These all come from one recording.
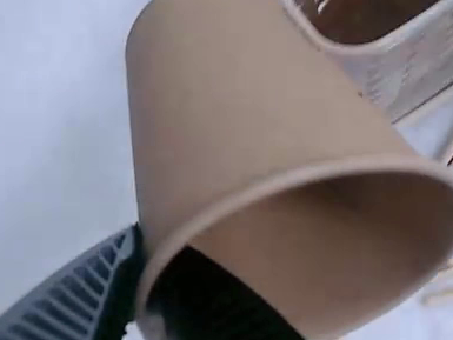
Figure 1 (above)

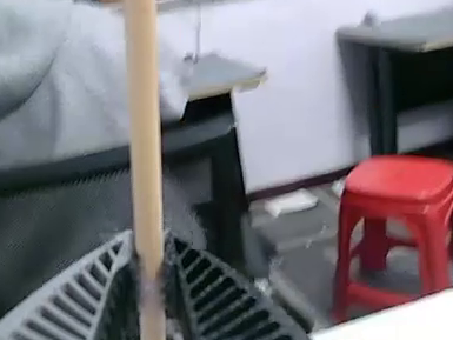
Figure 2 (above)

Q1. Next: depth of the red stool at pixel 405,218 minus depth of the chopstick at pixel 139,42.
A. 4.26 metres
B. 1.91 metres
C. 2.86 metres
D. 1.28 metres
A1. D. 1.28 metres

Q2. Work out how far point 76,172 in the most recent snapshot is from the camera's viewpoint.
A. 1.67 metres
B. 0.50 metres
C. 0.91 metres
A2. B. 0.50 metres

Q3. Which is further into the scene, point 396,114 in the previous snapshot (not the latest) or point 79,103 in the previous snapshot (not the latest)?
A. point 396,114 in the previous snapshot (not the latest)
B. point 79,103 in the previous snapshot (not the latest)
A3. B. point 79,103 in the previous snapshot (not the latest)

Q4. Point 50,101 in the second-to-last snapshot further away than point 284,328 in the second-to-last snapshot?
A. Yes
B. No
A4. A. Yes

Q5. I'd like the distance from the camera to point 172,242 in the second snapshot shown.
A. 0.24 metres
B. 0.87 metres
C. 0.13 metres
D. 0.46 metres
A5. C. 0.13 metres

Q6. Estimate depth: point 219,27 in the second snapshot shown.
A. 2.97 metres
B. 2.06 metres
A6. B. 2.06 metres

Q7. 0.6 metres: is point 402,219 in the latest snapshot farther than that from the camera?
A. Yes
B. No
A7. A. Yes

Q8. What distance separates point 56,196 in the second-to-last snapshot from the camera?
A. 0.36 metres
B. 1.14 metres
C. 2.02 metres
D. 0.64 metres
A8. A. 0.36 metres

